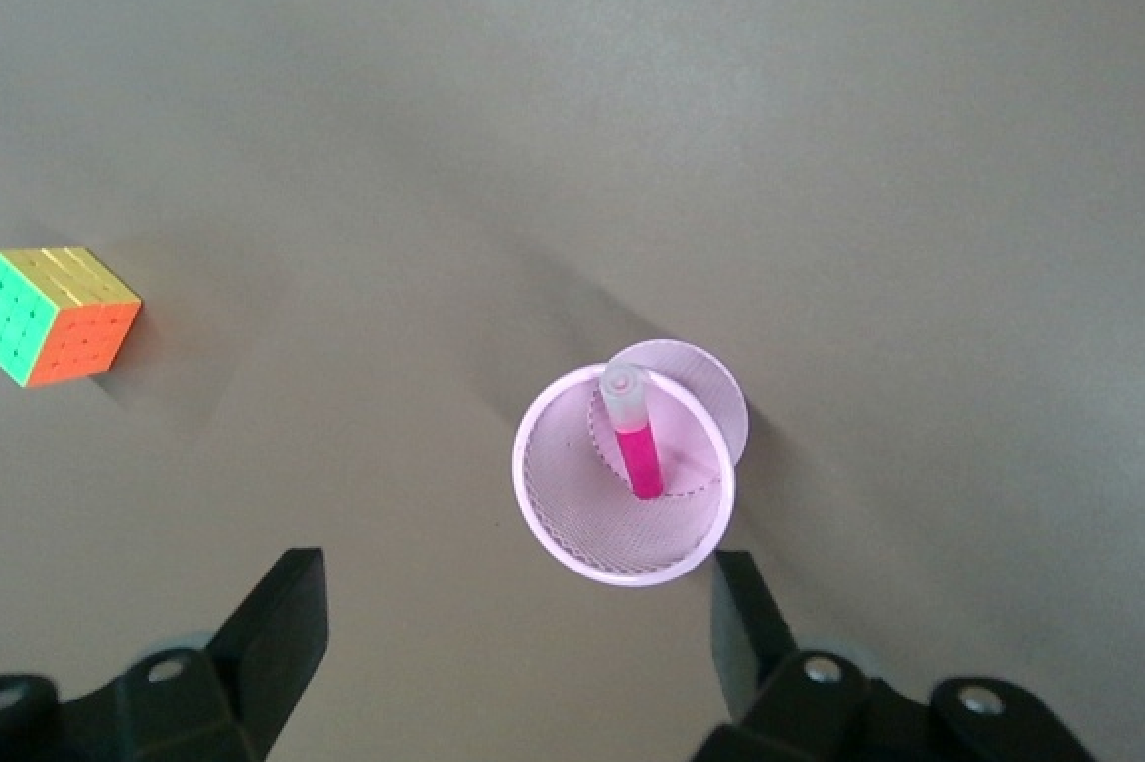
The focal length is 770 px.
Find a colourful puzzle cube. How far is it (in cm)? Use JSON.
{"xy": [52, 316], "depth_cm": 43.9}
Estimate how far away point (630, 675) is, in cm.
41.6
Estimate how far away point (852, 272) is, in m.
0.356
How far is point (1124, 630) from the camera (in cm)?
33.9
